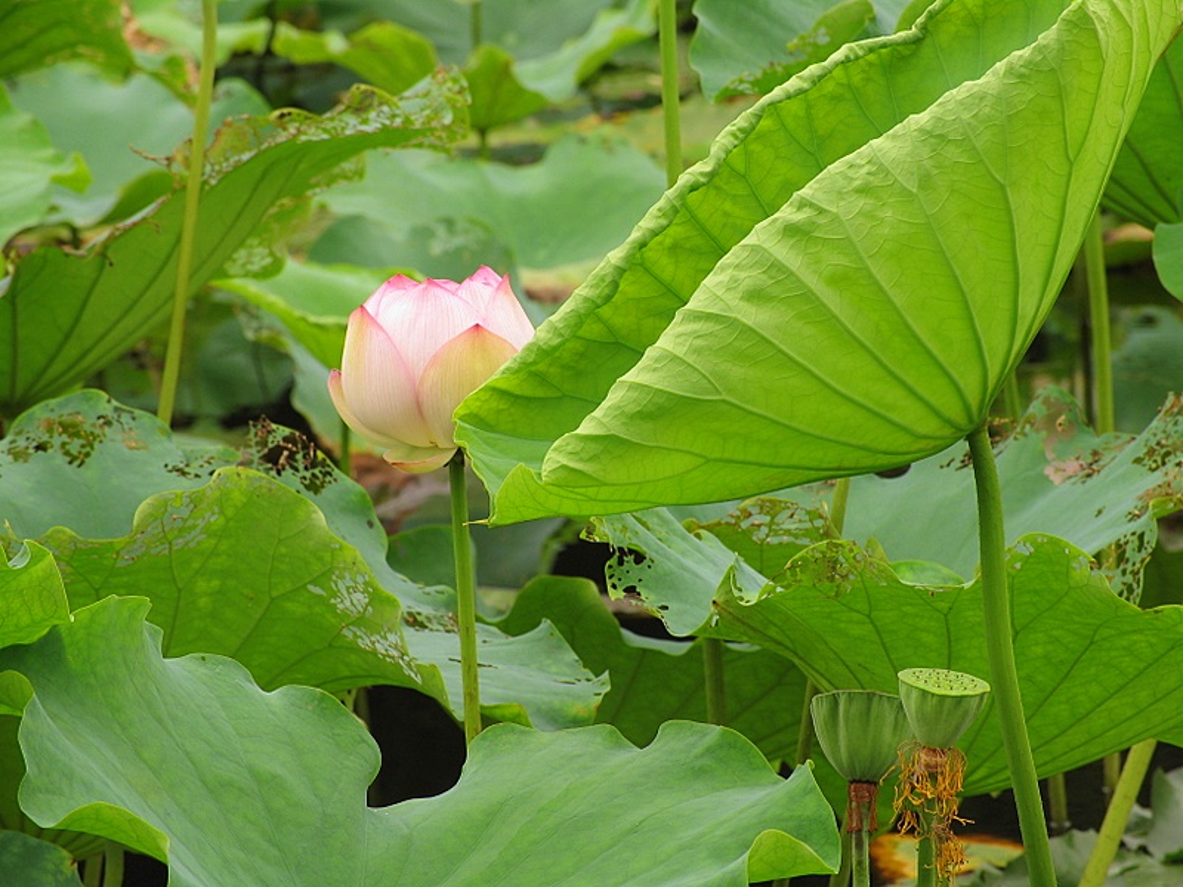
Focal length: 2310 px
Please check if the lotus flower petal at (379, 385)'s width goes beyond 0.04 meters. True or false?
True

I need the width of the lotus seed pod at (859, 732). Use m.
0.06 meters

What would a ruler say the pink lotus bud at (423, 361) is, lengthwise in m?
0.14 meters

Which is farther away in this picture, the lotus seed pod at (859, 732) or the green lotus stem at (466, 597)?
The green lotus stem

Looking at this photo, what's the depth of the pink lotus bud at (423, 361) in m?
1.54 meters

